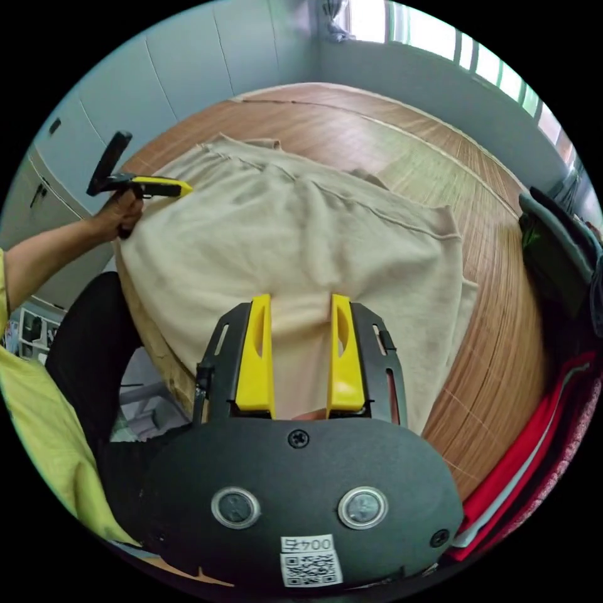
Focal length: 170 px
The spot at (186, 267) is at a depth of 17.3 cm.
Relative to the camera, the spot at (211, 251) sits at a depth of 18.2 cm.
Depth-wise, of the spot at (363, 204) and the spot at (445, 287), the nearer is the spot at (445, 287).
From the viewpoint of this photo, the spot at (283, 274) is 18.0 cm away.
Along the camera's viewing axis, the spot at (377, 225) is 20.6 cm out.
